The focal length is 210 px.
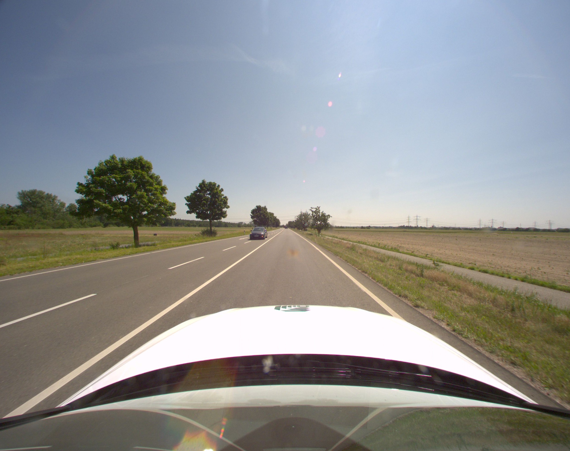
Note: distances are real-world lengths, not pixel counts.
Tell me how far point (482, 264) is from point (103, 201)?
2801 cm

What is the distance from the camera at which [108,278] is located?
6.44 metres

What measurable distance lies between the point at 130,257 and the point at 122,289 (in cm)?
704

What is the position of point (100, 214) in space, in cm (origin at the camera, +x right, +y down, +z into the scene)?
(-1345, -72, 1522)

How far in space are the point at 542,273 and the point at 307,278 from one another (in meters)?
15.6

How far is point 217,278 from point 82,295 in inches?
118

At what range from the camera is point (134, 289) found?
5.32 m

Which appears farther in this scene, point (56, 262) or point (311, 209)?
point (311, 209)

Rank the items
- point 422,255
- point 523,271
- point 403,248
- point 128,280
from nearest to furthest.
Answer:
point 128,280
point 523,271
point 422,255
point 403,248

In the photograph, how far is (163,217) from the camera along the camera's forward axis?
17.5 m

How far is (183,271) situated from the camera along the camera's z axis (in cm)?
729

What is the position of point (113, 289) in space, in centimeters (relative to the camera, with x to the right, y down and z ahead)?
(-437, 159, 530)

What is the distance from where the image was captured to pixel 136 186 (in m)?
15.4

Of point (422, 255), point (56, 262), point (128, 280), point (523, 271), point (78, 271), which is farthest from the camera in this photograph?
point (422, 255)

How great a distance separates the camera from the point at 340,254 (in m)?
10.9

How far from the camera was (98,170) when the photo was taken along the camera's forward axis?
1572cm

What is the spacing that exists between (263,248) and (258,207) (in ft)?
213

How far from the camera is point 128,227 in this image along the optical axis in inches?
642

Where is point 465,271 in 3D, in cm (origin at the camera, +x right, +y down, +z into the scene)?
(1054, 278, 1274)

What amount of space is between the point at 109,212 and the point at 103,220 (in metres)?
2.35

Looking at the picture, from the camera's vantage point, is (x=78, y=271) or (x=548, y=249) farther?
(x=548, y=249)

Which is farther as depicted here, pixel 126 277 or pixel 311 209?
pixel 311 209

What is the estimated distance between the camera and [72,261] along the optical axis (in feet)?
32.9
